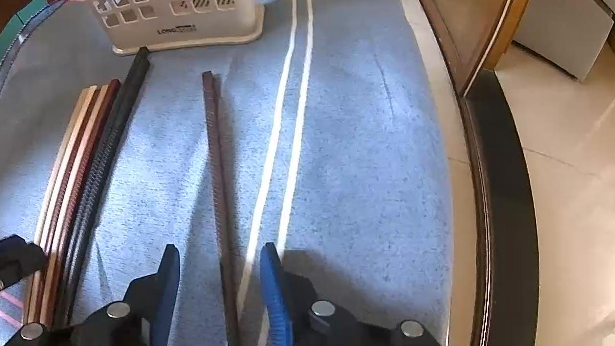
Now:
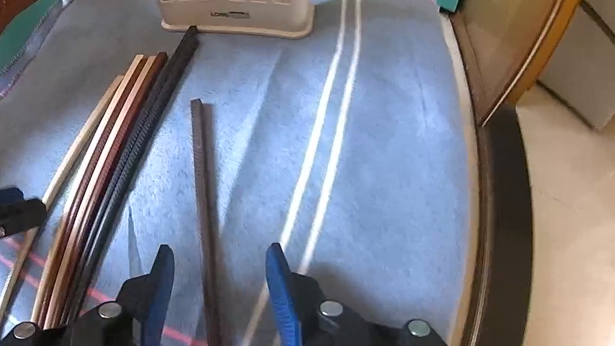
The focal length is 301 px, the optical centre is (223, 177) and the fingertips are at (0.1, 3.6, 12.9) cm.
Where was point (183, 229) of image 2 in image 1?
[148, 260]
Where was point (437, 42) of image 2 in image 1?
[398, 22]
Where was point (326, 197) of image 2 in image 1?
[289, 209]
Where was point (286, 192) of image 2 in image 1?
[246, 208]
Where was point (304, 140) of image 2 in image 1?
[262, 151]
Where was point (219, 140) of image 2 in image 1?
[175, 163]
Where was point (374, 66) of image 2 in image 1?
[330, 58]
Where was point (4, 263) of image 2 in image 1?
[4, 319]
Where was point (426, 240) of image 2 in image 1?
[404, 239]
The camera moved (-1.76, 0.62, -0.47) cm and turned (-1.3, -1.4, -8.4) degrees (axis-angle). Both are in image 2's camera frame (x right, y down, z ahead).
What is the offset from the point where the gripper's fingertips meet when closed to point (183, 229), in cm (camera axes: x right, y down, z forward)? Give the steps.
In image 1: (148, 260)
Lens distortion: too large to triangulate
Depth by eye ≈ 14.0 cm
Right of the camera = (x − centre x) × depth / focal length = (183 − 223) × 14.0 / 301 = -1.9 cm
Down from the camera = (y − centre y) × depth / focal length = (229 − 177) × 14.0 / 301 = 2.4 cm
Offset = (right, down, depth) − fingertips = (-1.9, 2.4, 14.0) − (0.1, 3.6, 12.9) = (-2.0, -1.2, 1.1) cm
Between the fingers? maybe
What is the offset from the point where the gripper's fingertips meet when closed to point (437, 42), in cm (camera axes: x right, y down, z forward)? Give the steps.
In image 1: (398, 22)
Lens distortion: too large to triangulate
Depth by eye ≈ 16.4 cm
Right of the camera ≈ 15.9 cm
Down from the camera ≈ -10.0 cm
Offset = (right, down, depth) − fingertips = (15.9, -10.0, 16.4) − (0.1, 3.6, 12.9) = (15.8, -13.6, 3.5) cm
Between the fingers? no
